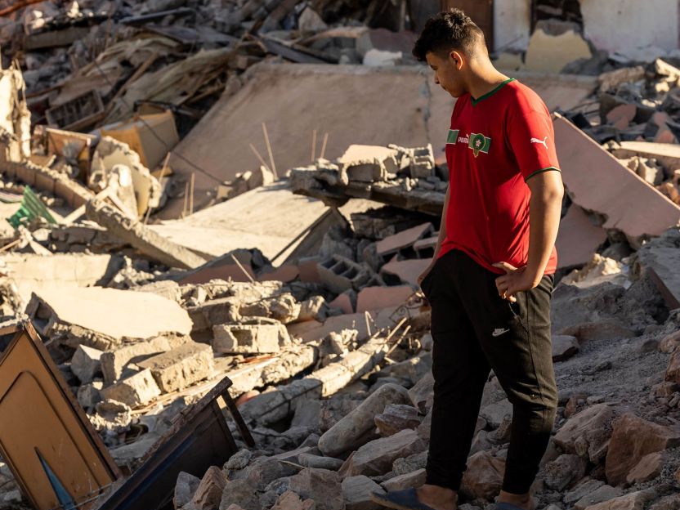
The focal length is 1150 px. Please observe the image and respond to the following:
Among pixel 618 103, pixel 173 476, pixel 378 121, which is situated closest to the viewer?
pixel 173 476

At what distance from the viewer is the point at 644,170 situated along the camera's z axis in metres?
9.19

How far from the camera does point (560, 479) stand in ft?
12.8

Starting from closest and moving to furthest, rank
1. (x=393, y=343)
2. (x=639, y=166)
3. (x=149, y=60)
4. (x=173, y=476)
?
1. (x=173, y=476)
2. (x=393, y=343)
3. (x=639, y=166)
4. (x=149, y=60)

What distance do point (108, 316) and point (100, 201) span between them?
6811 millimetres

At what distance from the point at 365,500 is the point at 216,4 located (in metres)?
24.2

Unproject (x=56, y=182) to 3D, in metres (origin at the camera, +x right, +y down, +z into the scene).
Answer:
(-4.00, -1.02, 16.05)

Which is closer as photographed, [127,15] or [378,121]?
[378,121]

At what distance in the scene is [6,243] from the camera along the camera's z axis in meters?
12.2

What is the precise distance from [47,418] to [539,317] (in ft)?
8.15

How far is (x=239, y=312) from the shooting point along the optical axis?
8.57 meters

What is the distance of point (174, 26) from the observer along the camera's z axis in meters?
25.1

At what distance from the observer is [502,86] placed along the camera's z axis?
11.1 ft

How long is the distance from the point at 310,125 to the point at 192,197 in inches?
96.2

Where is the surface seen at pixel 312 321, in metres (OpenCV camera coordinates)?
(-0.21, 0.51, 8.74)

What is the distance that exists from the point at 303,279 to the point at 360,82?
34.0ft

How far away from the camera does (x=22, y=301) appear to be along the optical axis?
32.6 feet

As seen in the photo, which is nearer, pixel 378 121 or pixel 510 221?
pixel 510 221

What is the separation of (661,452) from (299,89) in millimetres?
17475

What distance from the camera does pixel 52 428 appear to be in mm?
4999

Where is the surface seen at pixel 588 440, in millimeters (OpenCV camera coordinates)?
(850, 636, 4003)

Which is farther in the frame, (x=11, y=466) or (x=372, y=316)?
(x=372, y=316)

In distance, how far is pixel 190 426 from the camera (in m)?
4.85
